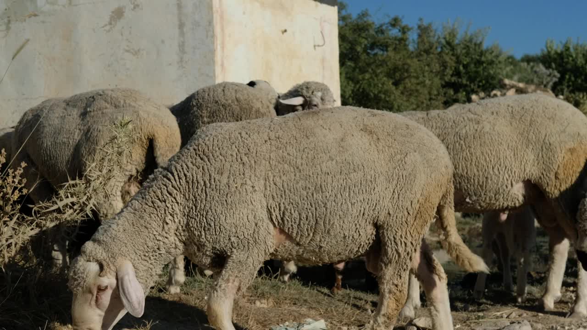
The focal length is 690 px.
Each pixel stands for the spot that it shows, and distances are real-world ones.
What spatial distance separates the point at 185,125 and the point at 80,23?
358 centimetres

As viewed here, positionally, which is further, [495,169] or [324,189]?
[495,169]

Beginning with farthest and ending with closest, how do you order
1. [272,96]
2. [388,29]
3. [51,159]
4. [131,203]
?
[388,29] > [272,96] > [51,159] > [131,203]

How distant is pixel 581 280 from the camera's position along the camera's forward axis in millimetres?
7004

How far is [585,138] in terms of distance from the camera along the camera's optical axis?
268 inches

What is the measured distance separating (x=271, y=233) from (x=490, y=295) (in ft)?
14.1

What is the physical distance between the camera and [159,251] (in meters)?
4.84

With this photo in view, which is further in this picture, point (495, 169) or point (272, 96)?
point (272, 96)

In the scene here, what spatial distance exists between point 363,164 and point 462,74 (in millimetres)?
15060

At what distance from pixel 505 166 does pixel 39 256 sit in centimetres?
440

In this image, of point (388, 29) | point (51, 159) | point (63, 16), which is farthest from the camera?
point (388, 29)

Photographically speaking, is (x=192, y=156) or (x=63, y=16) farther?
(x=63, y=16)

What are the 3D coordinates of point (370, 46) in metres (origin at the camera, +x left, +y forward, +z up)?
(-2.15, 19.19, 3.32)

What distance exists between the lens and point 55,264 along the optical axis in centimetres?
605

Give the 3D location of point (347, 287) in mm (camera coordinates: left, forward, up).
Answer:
(-627, 7906, -1409)

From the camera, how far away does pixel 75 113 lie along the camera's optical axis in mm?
6508

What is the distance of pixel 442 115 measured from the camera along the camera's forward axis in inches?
280

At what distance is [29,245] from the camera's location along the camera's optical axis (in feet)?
19.1

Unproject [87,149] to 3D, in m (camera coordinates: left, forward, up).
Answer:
(1.87, 6.22, 0.14)

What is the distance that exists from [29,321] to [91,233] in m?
2.08

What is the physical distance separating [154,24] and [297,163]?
5.25m

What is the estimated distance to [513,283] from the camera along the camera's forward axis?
29.7 feet

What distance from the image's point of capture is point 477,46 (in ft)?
65.9
